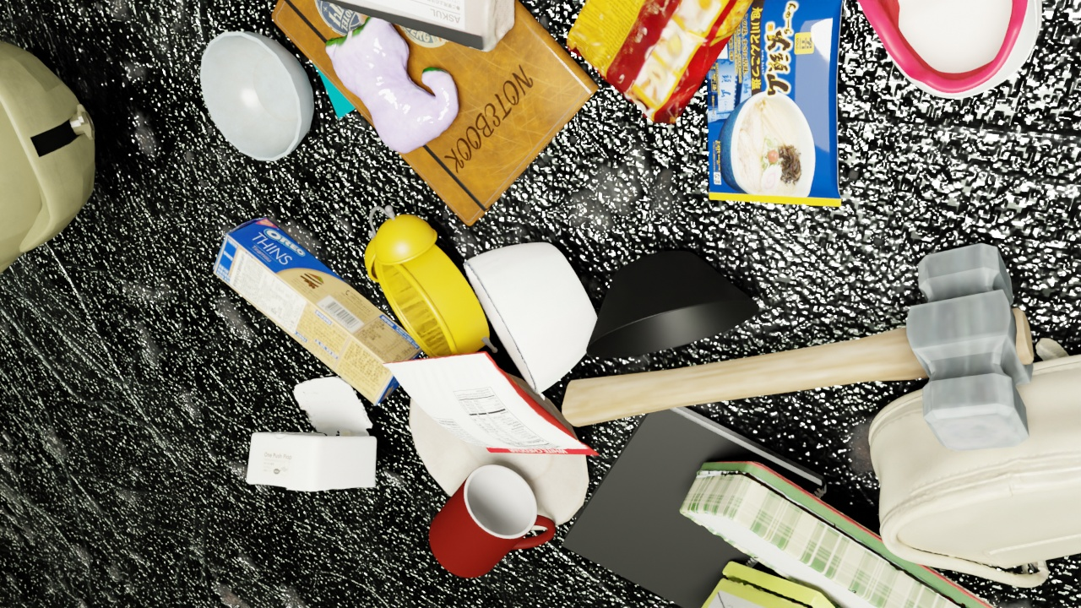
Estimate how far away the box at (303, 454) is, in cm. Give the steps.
Opposite edges: (250, 442), (377, 442)
Real size: about 13.3 cm
Size in the image = 377 - 250 = 127 px
Focal length: about 770 px
Depth = focal length * real size / size in the image = 770 * 13.3 / 127 = 80.6 cm
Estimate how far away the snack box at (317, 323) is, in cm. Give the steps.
Opposite edges: (224, 243), (398, 385)
Real size: about 21.4 cm
Size in the image = sqrt((398 - 224)^2 + (385 - 243)^2) = 225 px
Depth = focal length * real size / size in the image = 770 * 21.4 / 225 = 73.2 cm
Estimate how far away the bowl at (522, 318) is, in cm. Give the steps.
Opposite edges: (490, 250), (559, 381)
Real size: about 11.3 cm
Size in the image = sqrt((559 - 490)^2 + (381 - 250)^2) = 148 px
Depth = focal length * real size / size in the image = 770 * 11.3 / 148 = 58.8 cm
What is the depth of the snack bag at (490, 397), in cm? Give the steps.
Opposite edges: (386, 365), (596, 454)
Real size: about 18.8 cm
Size in the image = sqrt((596 - 386)^2 + (454 - 365)^2) = 228 px
Depth = focal length * real size / size in the image = 770 * 18.8 / 228 = 63.5 cm
